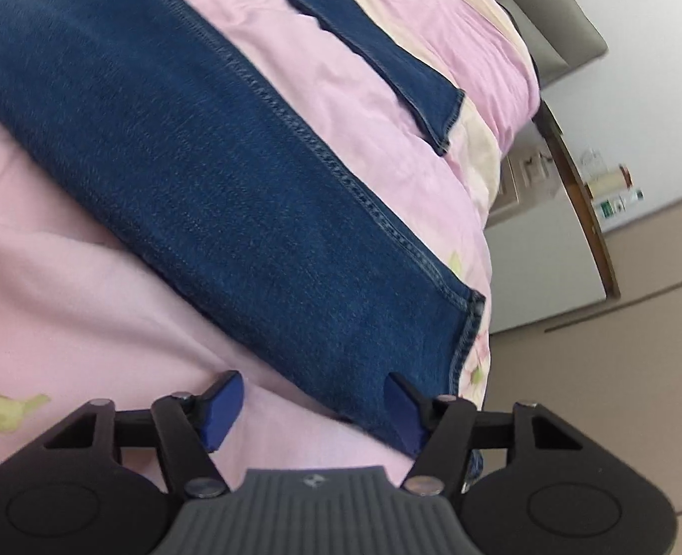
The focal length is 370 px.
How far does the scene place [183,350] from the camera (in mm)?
146

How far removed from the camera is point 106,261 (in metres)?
0.13

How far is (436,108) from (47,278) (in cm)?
49.4

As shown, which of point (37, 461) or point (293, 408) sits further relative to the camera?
point (293, 408)

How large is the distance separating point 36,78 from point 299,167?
168mm

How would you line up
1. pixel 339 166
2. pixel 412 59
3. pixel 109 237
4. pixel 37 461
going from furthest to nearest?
pixel 412 59 → pixel 339 166 → pixel 109 237 → pixel 37 461

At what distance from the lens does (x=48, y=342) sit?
0.11m

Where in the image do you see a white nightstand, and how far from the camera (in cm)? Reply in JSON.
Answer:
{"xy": [549, 233], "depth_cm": 109.7}

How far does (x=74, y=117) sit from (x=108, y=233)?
0.204ft

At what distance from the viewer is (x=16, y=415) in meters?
0.09

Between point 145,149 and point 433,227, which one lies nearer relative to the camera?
point 145,149

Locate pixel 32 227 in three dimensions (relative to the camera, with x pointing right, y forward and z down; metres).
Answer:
(-0.129, 0.116, -0.023)

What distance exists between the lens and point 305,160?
0.778ft

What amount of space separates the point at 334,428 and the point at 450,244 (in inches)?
8.47

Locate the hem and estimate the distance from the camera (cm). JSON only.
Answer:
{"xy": [467, 333], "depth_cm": 28.7}

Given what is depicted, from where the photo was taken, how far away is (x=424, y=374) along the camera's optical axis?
0.797 feet

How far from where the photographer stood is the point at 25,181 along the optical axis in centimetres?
11.6

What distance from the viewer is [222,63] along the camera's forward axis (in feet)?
0.70

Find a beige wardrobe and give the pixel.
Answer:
[643,354]

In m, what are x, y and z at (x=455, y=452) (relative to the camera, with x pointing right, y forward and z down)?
(0.024, 0.067, 0.035)
